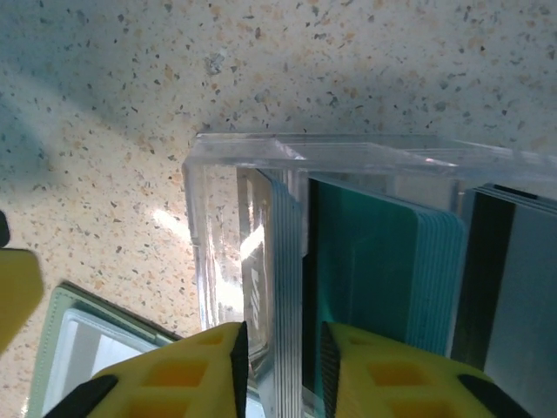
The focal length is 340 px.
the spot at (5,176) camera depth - 15.9 centimeters
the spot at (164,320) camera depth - 16.7 centimeters
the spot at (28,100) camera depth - 14.5 centimeters
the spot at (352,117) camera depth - 12.4 centimeters
